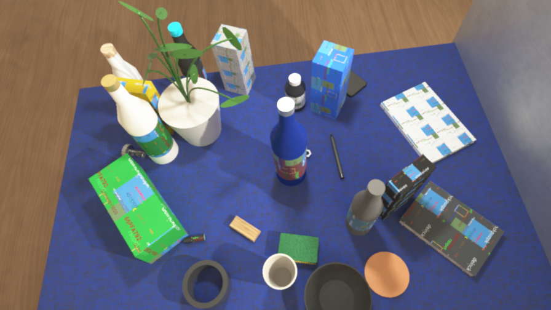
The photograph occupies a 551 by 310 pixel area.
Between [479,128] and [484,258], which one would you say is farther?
[479,128]

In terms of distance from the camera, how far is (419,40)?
2016 millimetres

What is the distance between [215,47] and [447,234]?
0.688 metres

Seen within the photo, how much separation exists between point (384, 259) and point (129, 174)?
0.610 meters

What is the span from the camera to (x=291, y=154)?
2.336 feet

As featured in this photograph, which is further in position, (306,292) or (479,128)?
(479,128)

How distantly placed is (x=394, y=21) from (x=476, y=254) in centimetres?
170.1

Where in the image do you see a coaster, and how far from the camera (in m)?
(387, 274), 0.762 m

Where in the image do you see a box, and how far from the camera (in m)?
[234,61], 0.878 m

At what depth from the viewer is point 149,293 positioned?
784mm

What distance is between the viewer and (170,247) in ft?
2.679

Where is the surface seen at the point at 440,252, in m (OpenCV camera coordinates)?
(0.363, 0.215, 0.775)

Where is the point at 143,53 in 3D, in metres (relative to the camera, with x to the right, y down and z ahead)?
(-0.798, -0.616, 2.128)

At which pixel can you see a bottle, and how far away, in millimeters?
(289, 145), 694 millimeters

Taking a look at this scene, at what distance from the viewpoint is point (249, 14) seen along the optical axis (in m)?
2.208

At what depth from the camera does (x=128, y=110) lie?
2.400 feet

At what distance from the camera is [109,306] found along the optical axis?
77.8cm

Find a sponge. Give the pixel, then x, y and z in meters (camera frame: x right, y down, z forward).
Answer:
[299,248], at (0.054, 0.206, 0.779)

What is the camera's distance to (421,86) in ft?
3.144

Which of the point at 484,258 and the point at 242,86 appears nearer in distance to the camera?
the point at 484,258

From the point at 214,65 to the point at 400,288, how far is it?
5.406ft
